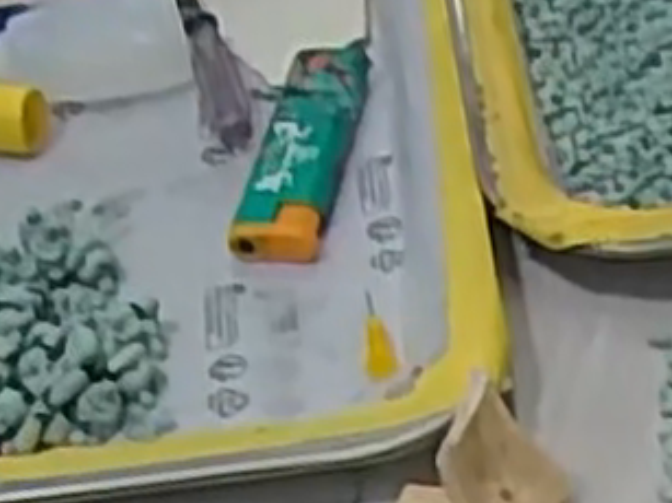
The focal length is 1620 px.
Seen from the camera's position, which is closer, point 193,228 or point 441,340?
point 441,340

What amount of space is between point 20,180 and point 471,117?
13.8 centimetres

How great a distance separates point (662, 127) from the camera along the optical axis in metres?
0.439

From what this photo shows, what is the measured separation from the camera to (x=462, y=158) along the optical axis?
432mm

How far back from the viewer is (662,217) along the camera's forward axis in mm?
399

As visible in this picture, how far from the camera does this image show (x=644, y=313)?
1.324ft

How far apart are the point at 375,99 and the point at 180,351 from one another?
11.3 centimetres

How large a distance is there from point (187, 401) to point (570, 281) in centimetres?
10.2

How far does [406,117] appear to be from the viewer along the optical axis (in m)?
0.462

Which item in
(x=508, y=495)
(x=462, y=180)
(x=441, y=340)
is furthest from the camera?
(x=462, y=180)

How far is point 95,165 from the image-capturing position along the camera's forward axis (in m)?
0.485

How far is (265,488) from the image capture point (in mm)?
372

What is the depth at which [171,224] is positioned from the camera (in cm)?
45.4

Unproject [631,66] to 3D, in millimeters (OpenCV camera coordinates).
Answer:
(87, -54, 476)

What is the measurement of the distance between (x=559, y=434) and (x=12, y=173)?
0.197 metres

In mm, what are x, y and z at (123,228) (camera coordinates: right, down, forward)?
(-59, -6, 455)

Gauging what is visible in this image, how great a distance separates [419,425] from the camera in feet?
1.186

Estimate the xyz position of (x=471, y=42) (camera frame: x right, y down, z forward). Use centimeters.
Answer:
(3.9, -6.0, 47.0)

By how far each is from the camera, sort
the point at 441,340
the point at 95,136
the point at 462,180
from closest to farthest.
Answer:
the point at 441,340, the point at 462,180, the point at 95,136

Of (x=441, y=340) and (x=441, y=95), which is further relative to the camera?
(x=441, y=95)

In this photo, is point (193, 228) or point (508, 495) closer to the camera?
point (508, 495)

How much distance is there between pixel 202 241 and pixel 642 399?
0.432 ft
